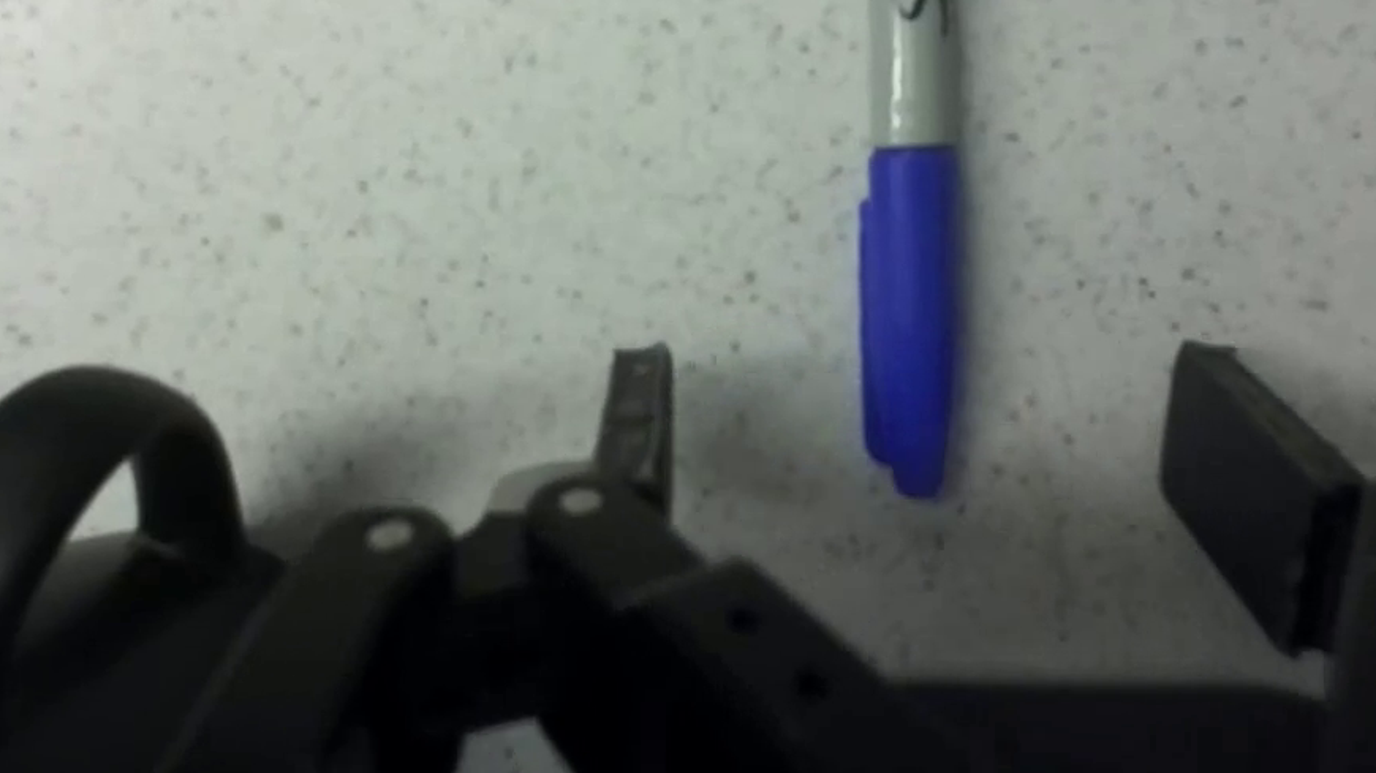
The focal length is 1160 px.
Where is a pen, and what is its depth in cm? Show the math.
Position in the image: (913, 75)
Opposite edges: (870, 93), (957, 93)
Span in pixels = 957 − 870 = 87 px
Actual span ≈ 1.3 cm
Distance = focal length × actual span ÷ span in pixels = 1160 × 1.3 ÷ 87 = 17.3 cm
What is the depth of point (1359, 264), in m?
0.168
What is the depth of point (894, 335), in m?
0.170
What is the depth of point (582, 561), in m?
0.110
